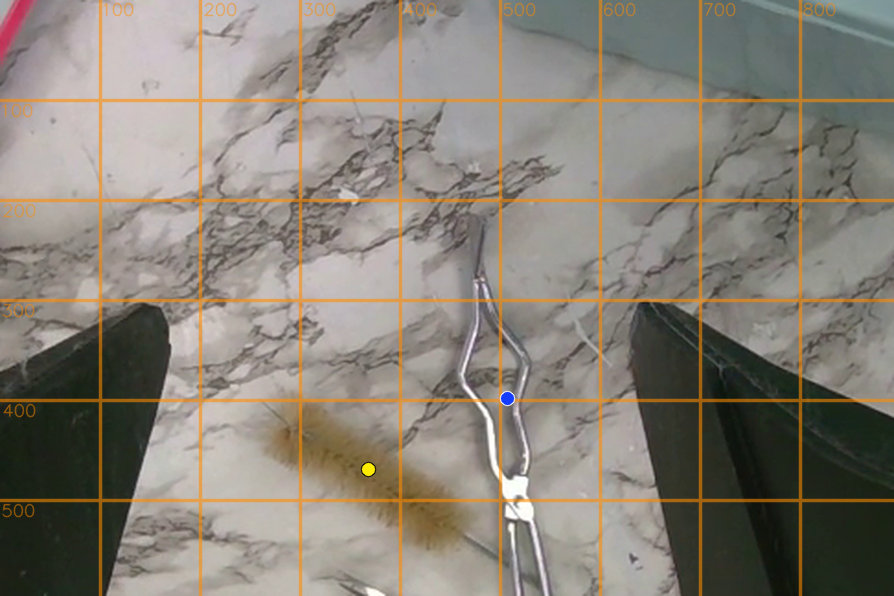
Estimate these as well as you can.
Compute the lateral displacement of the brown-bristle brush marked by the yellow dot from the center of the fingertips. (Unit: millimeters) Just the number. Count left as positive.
21
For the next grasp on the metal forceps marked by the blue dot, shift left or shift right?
right
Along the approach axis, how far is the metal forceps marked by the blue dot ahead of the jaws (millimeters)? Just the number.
78
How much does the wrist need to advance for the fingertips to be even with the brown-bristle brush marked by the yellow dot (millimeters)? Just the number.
44
